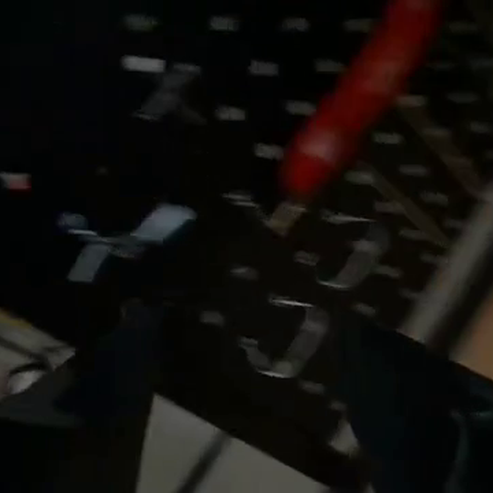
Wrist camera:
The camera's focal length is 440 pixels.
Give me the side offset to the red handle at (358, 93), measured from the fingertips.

Roughly 6.8 centimeters right.

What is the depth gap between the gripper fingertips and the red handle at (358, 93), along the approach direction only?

The red handle at (358, 93) is 15.2 centimeters ahead.

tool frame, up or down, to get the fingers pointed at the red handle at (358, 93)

You'd move up.

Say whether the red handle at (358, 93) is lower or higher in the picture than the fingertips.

The red handle at (358, 93) is higher in the picture.

